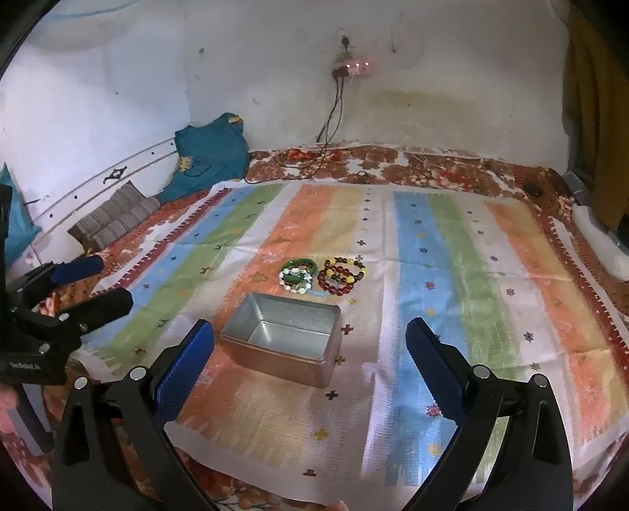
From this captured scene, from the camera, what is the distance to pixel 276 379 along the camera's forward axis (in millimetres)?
298

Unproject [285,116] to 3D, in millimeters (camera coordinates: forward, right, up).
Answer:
(1058, -145, 707)

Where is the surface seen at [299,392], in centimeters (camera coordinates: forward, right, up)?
(28.0, -1.9, -17.5)

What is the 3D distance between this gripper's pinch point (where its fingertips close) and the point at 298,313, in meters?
0.226

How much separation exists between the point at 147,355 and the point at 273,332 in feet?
0.761

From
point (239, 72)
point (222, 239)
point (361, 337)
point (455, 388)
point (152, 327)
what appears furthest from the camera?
point (239, 72)

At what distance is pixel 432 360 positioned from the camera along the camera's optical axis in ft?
0.273

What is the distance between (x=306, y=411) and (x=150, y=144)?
1.342 m

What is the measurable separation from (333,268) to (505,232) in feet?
1.706

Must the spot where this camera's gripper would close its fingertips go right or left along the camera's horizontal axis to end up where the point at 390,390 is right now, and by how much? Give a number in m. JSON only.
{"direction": "right", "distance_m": 0.098}

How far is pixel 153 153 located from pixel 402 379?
138.3 centimetres

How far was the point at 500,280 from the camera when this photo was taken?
0.394m

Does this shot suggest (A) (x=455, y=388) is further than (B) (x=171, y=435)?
No

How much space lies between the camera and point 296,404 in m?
0.264

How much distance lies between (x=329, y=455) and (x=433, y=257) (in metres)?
0.429

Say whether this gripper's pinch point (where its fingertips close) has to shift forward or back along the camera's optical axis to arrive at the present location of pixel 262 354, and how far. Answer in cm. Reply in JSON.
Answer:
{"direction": "forward", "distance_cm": 14.8}

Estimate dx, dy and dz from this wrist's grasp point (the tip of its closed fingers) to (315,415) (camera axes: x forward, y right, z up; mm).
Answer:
(120, 1, -155)

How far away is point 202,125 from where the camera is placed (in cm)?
118.8

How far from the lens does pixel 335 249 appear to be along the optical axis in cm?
53.0

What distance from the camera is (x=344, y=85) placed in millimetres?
884

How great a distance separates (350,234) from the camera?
57.1cm

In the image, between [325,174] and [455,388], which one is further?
[325,174]

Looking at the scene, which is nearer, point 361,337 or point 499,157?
point 361,337

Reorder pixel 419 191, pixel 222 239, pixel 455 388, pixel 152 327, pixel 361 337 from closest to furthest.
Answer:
1. pixel 455 388
2. pixel 361 337
3. pixel 152 327
4. pixel 222 239
5. pixel 419 191

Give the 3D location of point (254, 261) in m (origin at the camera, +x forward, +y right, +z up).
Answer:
(0.520, -0.130, -0.010)

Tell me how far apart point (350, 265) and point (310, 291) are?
101 mm

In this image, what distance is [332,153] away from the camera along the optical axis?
3.428ft
